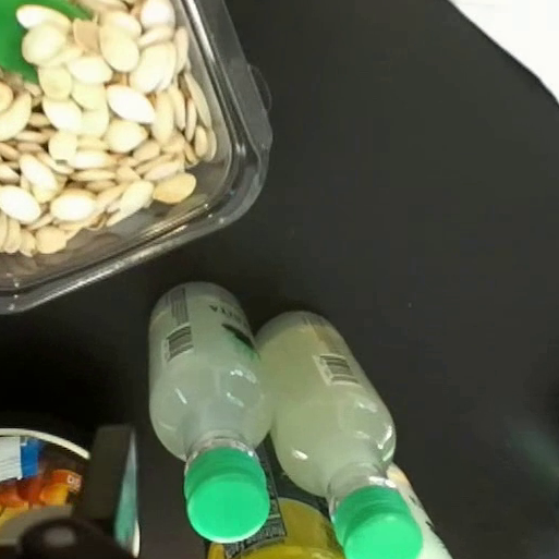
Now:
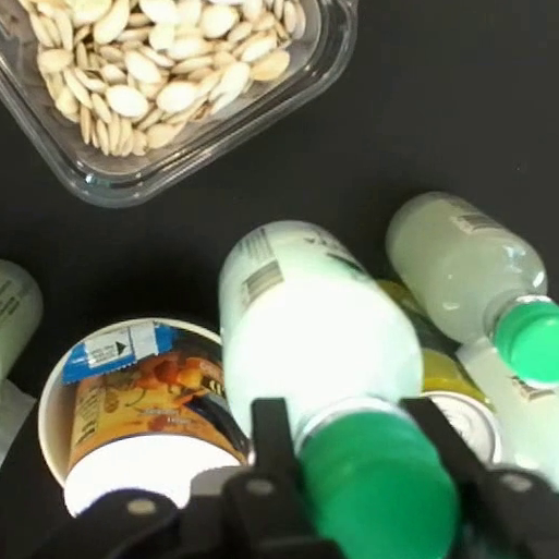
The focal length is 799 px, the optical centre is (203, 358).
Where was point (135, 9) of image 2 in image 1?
[37, 109]
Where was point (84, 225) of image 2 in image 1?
out of view
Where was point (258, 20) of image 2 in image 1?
[167, 142]
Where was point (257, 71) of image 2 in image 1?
[161, 191]
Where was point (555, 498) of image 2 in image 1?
on the gripper
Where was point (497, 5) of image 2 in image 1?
[407, 148]
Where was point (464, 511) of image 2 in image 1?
on the gripper
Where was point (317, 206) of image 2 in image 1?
hidden
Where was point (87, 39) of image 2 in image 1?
out of view
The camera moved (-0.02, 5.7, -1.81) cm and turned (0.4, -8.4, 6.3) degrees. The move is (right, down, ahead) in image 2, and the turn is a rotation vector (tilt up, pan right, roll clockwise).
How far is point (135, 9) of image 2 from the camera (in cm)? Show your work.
Same point in image 1: (37, 109)
Lens distortion: small
With the camera's turn undone = (37, 109) rotated by (-0.4, 8.4, -6.3) degrees = (131, 133)
Shift in y = 133 - 9 = 124 px
Pixels from centre = 133 - 358 = -225 px
Depth = (focal length * move down - pixels from centre * move ahead) / shift = (799 * 5.7 - (-225) * (-1.81)) / 124 = (4554.3 - 407.25) / 124 = 4147.05 / 124 = 33.4 cm
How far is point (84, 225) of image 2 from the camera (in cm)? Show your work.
Same point in image 1: out of view, so can't triangulate
Depth by eye ≈ 42.2 cm
